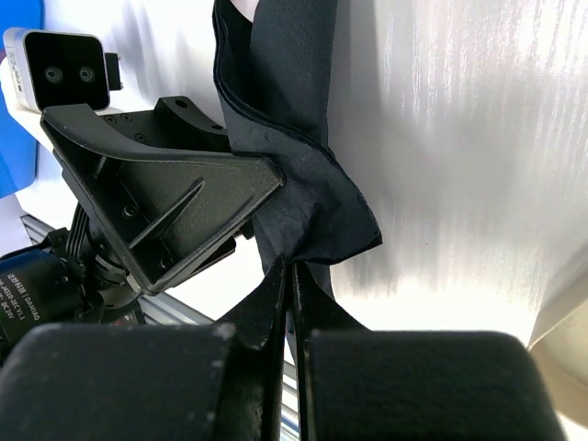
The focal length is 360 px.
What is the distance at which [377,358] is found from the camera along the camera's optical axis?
0.105 ft

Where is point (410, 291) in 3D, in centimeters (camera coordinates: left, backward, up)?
(-5.8, -18.2, -3.6)

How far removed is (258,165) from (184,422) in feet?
0.380

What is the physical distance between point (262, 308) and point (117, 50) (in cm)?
25.2

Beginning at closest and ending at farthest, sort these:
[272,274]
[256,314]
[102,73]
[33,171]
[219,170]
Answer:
[256,314]
[272,274]
[219,170]
[102,73]
[33,171]

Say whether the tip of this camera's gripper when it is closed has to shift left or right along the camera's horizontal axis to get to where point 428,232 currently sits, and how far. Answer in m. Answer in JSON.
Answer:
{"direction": "right", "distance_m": 0.063}

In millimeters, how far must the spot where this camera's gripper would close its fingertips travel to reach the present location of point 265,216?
22

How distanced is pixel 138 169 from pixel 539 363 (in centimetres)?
19.6

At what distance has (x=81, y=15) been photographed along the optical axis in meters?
0.269

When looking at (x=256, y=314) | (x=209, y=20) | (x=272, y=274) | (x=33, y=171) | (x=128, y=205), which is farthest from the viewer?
(x=33, y=171)

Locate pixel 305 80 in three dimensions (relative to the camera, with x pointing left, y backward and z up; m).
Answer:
(-0.004, -0.147, 0.057)

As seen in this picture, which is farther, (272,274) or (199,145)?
(199,145)

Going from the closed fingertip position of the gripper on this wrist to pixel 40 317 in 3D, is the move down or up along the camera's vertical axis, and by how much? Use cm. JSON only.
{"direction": "down", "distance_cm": 3.6}

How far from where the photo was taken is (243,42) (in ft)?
0.522

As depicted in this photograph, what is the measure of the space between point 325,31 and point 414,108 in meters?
0.047

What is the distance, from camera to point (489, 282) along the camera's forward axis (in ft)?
0.504

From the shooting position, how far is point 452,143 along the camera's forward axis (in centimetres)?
14.0

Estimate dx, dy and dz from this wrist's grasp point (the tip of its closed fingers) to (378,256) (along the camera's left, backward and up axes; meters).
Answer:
(-0.045, -0.036, -0.001)

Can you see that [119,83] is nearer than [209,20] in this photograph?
No

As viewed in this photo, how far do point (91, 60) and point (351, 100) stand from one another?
161mm

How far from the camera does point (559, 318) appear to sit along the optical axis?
131mm

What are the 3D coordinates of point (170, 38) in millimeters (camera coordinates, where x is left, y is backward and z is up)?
(76, -217, 111)

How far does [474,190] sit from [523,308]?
5.5cm

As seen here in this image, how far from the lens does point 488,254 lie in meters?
0.149

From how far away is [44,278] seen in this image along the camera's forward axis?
0.203 m

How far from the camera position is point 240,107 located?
0.472 feet

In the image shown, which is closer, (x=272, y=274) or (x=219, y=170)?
(x=272, y=274)
